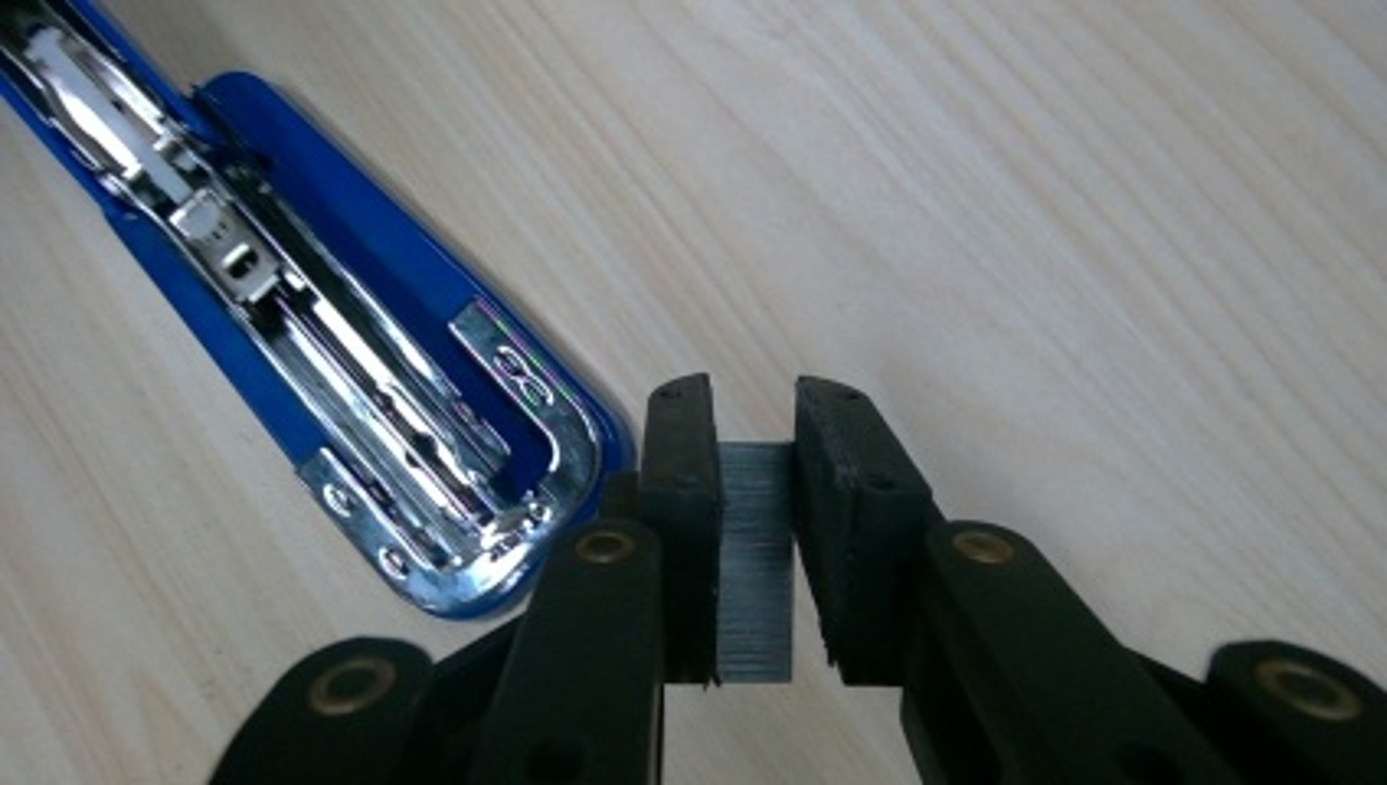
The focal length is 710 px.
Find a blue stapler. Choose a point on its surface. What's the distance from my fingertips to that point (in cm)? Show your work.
Where the fingertips would meet: at (748, 433), depth ≈ 11.2 cm
Blue stapler: at (456, 446), depth ≈ 14.4 cm
Ahead = object depth - fingertip depth = 14.4 - 11.2 = 3.2 cm
Right of the fingertips ≈ -5.7 cm
Down from the fingertips ≈ 0.5 cm
Distance = √(ahead² + right² + down²) = √(3.2² + (-5.7)² + 0.5²) = 6.6 cm
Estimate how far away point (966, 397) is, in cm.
15.4
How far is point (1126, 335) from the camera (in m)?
0.154
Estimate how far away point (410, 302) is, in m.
0.151
